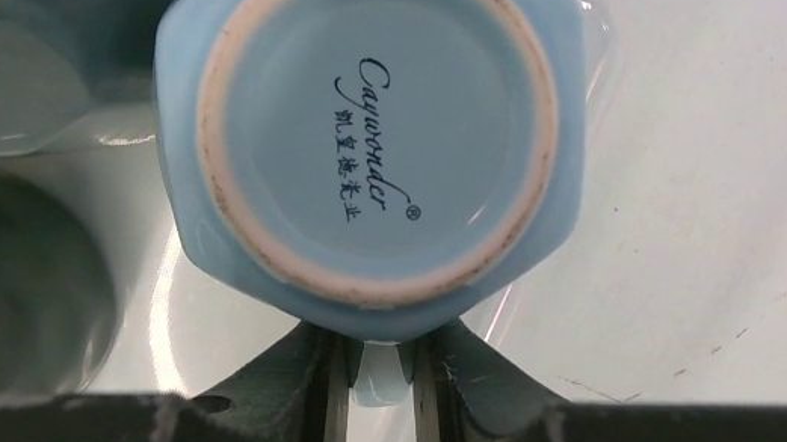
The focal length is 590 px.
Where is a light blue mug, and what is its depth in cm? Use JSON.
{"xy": [370, 71], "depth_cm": 8.1}
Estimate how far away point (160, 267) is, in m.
0.192
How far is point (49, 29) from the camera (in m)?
0.095
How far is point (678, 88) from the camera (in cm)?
19.2
